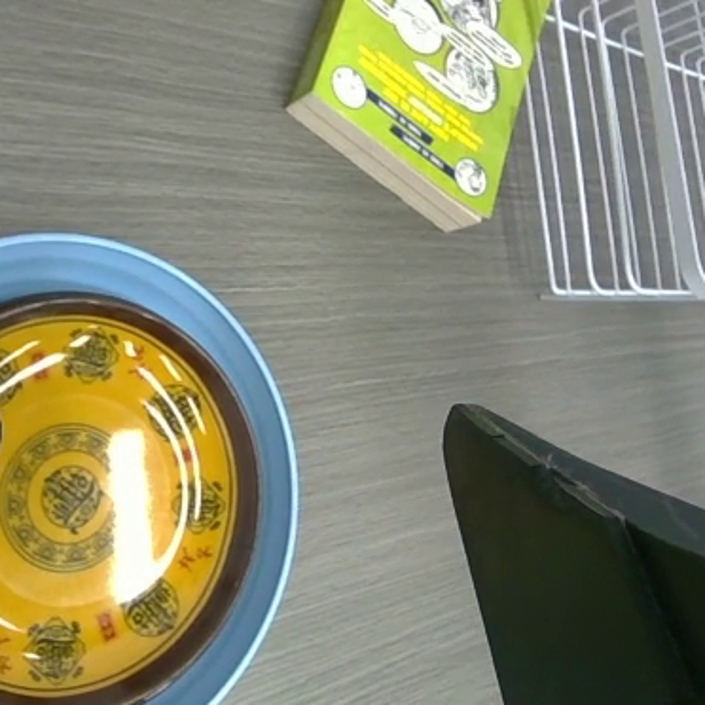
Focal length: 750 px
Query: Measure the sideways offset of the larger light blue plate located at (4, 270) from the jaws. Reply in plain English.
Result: Should be 0.085 meters to the left.
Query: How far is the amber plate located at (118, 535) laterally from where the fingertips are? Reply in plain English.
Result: That's 0.045 meters to the left.
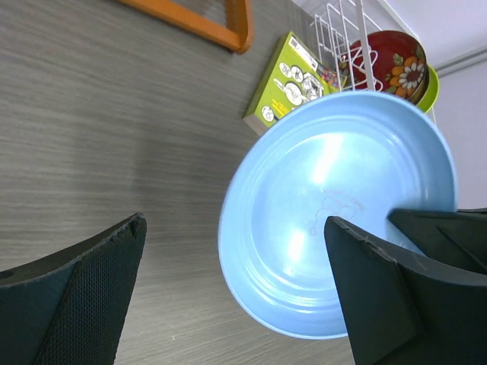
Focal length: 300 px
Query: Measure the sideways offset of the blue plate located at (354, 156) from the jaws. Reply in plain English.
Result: Should be 0.092 meters to the right.
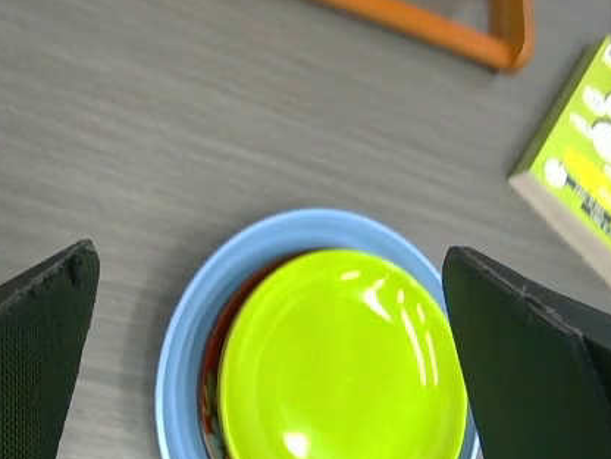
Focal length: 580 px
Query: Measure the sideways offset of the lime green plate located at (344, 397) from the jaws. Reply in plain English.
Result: Should be 0.034 meters to the right.
